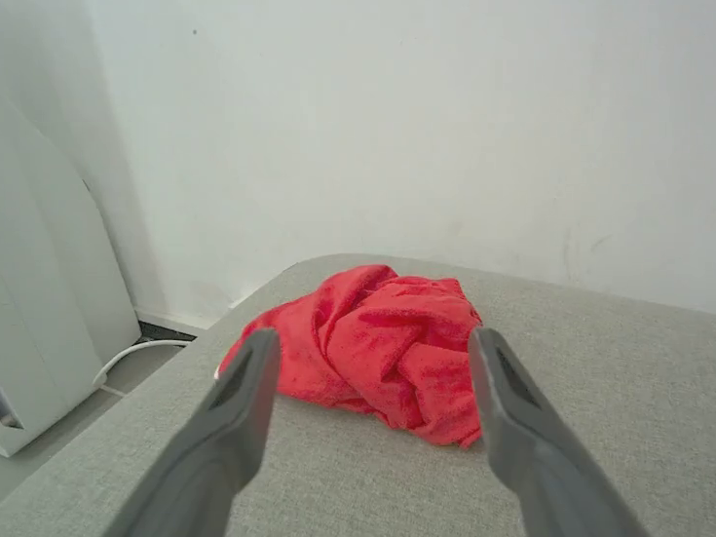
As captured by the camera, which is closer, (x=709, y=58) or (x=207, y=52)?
(x=709, y=58)

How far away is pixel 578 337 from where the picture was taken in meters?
0.363

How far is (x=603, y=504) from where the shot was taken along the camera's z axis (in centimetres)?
6.0

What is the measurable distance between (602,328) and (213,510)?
375 mm

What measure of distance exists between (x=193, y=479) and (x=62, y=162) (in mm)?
944

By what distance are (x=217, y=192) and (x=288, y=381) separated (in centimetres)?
58.6

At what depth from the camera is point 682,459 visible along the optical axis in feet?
0.803

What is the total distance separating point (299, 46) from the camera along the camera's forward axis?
64.0cm

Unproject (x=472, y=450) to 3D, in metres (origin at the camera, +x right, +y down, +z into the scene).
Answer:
(0.066, 0.106, 0.265)

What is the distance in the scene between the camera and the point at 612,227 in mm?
553

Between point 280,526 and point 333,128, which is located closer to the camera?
point 280,526

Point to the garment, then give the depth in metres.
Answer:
(364, 354), 0.275 metres

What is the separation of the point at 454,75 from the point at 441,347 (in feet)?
1.288

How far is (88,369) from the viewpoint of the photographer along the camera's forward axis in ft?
2.980

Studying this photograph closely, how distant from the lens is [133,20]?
74.0 centimetres

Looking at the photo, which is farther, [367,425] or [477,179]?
[477,179]

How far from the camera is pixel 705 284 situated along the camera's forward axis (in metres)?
0.528

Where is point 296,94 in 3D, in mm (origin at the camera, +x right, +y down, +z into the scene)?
(-83, -236, 672)
